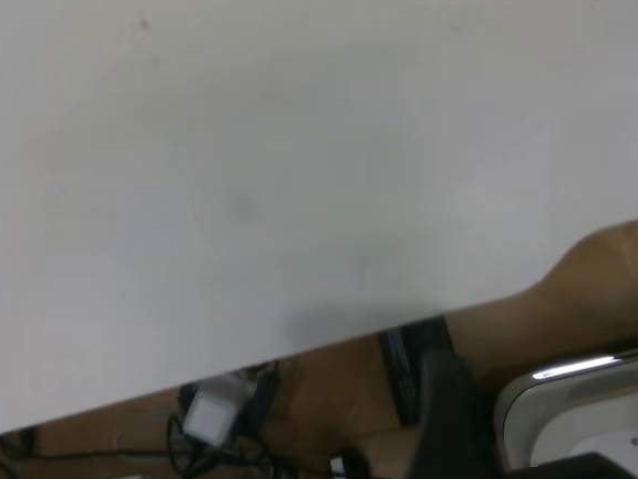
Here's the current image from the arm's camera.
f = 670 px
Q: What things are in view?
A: A large white surface, black cables, a small white boxy object, a dark strap-like item, a pale rounded-corner object and part of what looks like an arm or hand
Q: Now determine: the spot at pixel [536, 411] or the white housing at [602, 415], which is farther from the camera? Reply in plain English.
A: That would be the spot at pixel [536, 411].
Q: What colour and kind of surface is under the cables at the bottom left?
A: A brown, wood-like surface
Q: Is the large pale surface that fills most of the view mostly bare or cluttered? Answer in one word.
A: Bare
